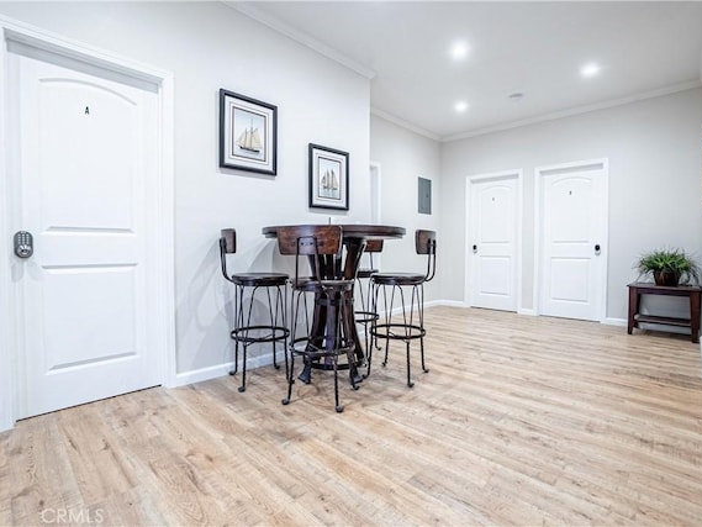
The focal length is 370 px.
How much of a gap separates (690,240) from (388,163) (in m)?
3.57

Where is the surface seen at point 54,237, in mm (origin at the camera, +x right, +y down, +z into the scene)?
(-1633, -143, 2071)

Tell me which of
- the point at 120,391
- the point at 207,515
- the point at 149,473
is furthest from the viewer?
the point at 120,391

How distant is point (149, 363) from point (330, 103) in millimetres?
2610

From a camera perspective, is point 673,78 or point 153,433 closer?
point 153,433

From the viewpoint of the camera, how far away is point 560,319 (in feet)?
16.4

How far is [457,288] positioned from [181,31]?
4.99 metres

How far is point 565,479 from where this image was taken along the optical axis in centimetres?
145

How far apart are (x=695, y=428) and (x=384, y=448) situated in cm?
159

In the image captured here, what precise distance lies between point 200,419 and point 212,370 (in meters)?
0.68

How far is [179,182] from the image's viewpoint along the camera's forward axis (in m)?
2.47

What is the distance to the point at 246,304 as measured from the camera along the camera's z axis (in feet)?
9.33

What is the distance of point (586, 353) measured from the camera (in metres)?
3.27

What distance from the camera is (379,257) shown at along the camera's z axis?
4.70 metres

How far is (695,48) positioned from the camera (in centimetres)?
337

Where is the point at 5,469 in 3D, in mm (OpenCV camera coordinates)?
(-1392, 831, 1515)

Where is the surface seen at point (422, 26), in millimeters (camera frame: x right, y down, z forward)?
(593, -1958, 3075)

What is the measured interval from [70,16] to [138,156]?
76 cm

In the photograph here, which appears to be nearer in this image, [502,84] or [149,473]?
[149,473]

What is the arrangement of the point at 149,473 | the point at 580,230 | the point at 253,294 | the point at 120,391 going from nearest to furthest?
1. the point at 149,473
2. the point at 120,391
3. the point at 253,294
4. the point at 580,230

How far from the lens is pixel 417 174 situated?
5667mm

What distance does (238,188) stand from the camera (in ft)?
9.13

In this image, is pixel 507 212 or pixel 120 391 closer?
pixel 120 391
